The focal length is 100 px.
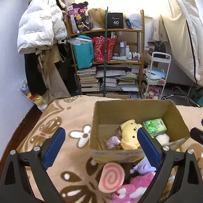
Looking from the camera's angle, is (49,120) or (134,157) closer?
(134,157)

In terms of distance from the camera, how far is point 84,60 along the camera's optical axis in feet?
2.727

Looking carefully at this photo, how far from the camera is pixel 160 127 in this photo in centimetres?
26.0

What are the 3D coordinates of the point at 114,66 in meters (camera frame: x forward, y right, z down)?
(0.937, 0.138, -0.356)

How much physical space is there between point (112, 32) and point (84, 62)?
1.297 ft

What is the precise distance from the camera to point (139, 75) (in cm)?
94.8

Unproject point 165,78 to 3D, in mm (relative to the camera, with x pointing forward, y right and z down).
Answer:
(741, 597, -216)

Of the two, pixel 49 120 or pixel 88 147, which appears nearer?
pixel 88 147

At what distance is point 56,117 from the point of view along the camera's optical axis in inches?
15.37

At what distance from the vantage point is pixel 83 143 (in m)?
0.281

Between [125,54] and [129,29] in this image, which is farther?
[125,54]

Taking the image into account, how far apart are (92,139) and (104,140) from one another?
11.2cm

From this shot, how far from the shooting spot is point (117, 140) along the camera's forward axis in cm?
24.9

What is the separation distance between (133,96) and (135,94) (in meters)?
0.030

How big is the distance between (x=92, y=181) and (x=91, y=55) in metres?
0.902

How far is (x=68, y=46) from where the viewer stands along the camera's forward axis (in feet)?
2.964

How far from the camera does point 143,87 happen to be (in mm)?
1054
